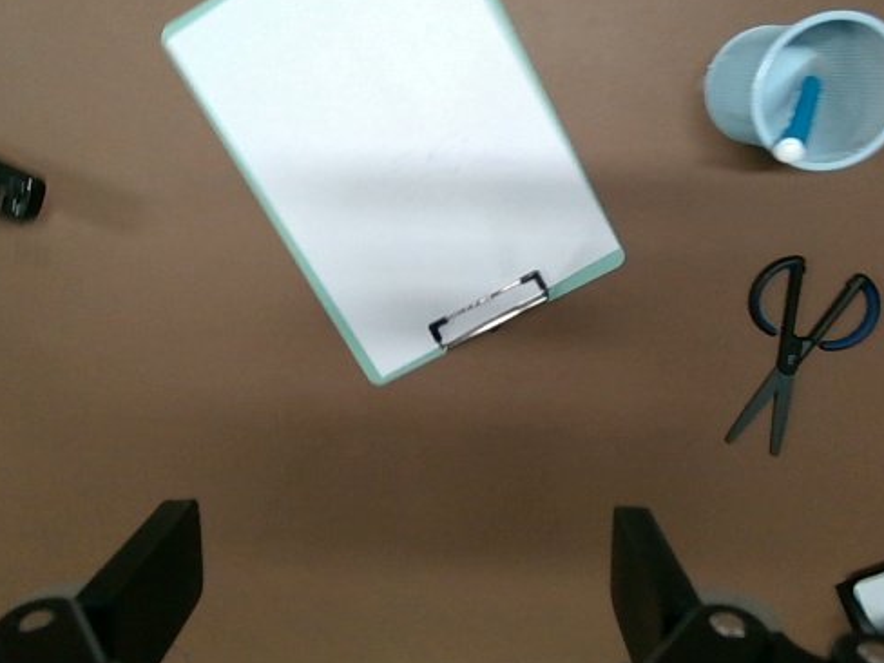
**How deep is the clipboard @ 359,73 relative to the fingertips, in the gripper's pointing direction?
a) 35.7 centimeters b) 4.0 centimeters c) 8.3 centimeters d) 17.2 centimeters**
a

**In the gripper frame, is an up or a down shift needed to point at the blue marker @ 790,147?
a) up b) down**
a

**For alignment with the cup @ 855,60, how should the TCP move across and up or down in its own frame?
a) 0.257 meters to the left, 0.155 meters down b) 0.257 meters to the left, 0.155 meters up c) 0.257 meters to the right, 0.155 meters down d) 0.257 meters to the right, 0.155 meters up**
d

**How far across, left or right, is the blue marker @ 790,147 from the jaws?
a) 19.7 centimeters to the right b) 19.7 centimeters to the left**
a

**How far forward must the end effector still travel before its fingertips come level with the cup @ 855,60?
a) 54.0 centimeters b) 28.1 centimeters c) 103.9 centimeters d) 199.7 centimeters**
b

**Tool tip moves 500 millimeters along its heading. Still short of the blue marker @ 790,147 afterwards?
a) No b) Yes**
a

